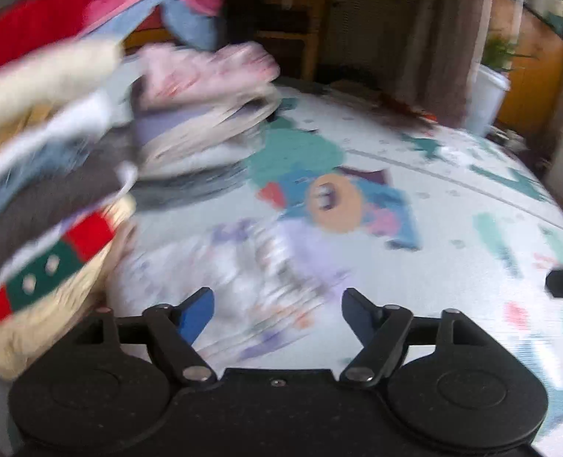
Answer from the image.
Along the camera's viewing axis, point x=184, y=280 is 24 cm out.
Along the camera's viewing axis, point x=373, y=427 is 4 cm out.
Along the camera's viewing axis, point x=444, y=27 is 59 cm out.
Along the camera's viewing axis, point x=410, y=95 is 86 cm out.
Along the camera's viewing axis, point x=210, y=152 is 34 cm out.
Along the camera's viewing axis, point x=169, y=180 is 36 cm out.
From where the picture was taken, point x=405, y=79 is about 83 cm away.
